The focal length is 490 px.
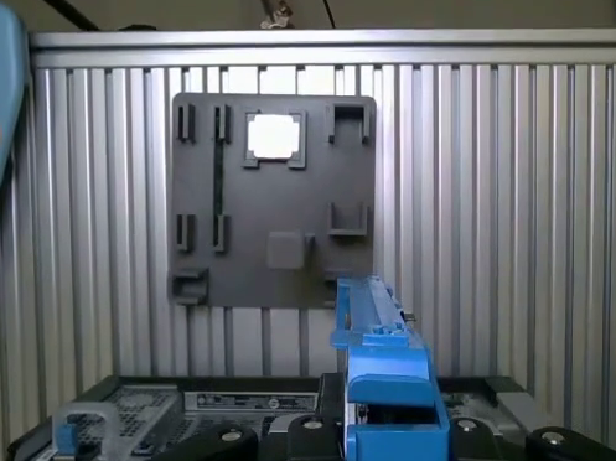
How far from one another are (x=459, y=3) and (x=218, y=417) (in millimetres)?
1253

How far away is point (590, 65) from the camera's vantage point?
1.634ft

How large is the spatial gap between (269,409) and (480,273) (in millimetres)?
257

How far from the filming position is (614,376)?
1.634 feet

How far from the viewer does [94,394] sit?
1.532 feet

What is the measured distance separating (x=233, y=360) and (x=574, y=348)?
1.177ft

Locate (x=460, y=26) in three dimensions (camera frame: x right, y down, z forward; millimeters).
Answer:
(411, -549, 1308)

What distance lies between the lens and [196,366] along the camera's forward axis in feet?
1.684

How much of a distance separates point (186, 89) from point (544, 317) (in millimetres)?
445

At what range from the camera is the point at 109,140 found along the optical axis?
0.520 m

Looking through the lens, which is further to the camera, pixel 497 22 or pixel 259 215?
pixel 497 22

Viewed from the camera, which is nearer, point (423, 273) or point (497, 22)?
point (423, 273)

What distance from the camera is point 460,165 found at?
508mm

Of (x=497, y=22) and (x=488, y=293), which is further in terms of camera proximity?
(x=497, y=22)

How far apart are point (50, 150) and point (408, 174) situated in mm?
373

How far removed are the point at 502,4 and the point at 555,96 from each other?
3.174 feet

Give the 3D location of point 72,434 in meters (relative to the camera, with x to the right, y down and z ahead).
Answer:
(-0.170, 0.148, 0.358)

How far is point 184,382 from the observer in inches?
19.76

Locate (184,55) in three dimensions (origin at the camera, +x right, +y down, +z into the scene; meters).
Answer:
(-0.127, -0.181, 0.516)

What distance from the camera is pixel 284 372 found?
51.1 centimetres

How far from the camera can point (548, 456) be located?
104mm
